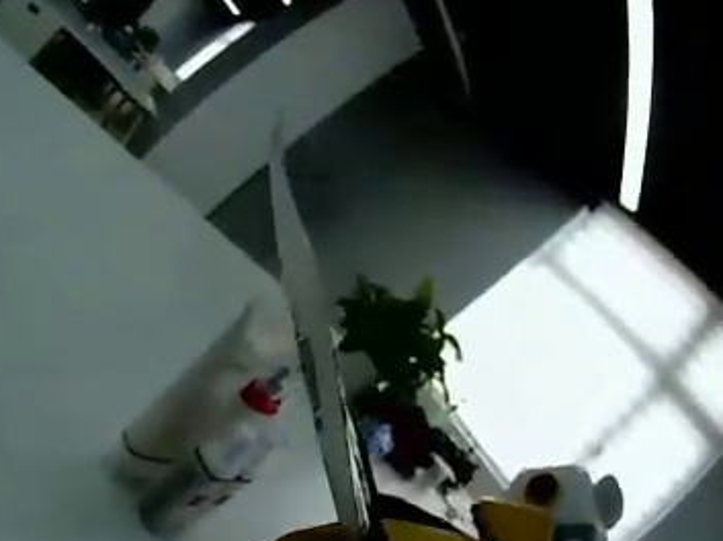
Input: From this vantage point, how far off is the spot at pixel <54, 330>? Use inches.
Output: 12.8 inches
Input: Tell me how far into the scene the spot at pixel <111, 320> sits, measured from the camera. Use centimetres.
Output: 43.2 centimetres
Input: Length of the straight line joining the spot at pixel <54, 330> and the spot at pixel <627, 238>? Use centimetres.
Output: 296.5 centimetres
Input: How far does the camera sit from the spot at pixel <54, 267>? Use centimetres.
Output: 39.3 centimetres
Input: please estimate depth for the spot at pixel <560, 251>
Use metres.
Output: 2.601 metres
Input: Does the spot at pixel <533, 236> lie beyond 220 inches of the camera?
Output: no
